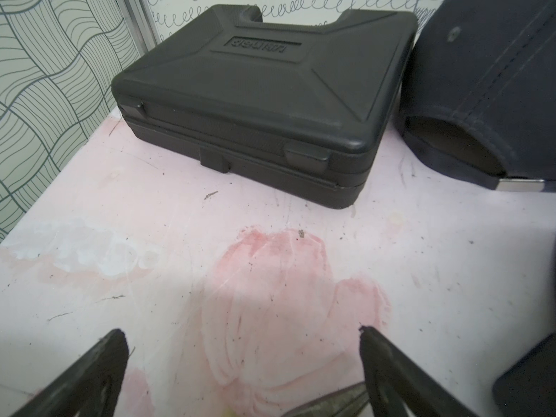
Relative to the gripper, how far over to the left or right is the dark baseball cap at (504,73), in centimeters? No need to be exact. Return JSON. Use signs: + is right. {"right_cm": 15}
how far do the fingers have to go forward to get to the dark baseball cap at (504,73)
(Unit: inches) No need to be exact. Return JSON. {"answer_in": 4}
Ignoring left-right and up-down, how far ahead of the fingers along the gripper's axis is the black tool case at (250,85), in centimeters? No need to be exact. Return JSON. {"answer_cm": 13}
